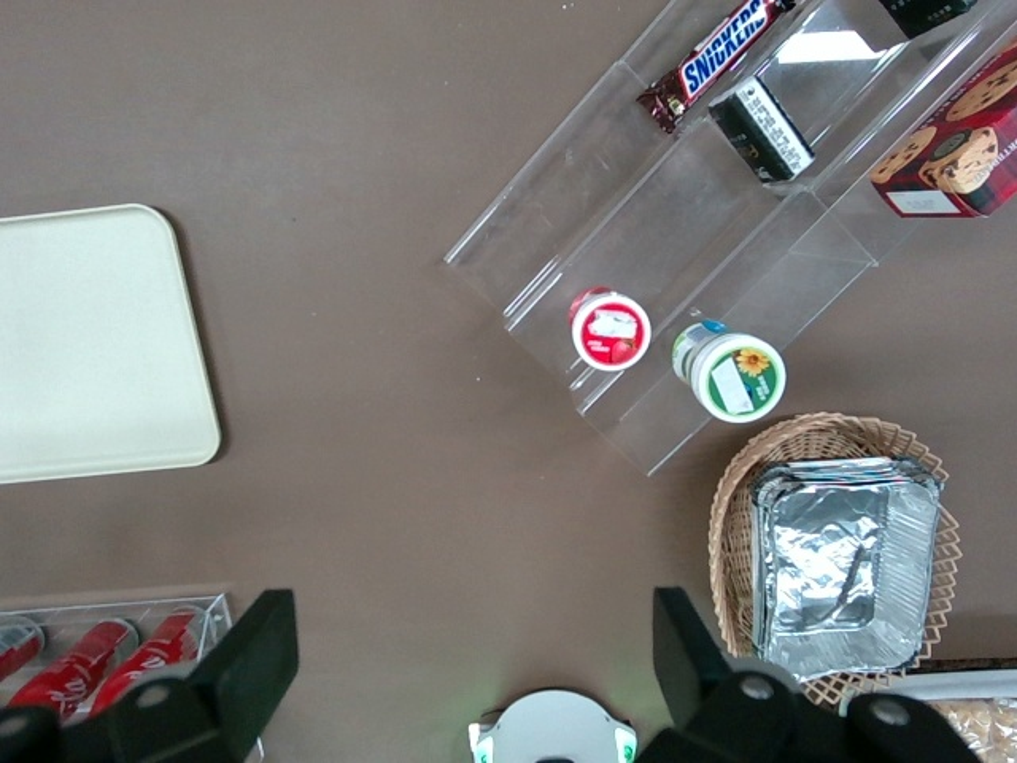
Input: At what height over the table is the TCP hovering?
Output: The tips are 0.462 metres up.
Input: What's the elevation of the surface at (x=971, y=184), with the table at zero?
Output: It's 0.234 metres up.
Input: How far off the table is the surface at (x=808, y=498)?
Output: Its height is 0.068 metres.
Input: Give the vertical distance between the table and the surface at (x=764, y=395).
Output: It's 0.233 metres up.
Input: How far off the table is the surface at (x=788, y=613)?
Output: It's 0.065 metres up.
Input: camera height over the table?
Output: It's 0.599 metres up.
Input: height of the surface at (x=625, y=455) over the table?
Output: Its height is 0.000 metres.
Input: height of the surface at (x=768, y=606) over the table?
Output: Its height is 0.072 metres.
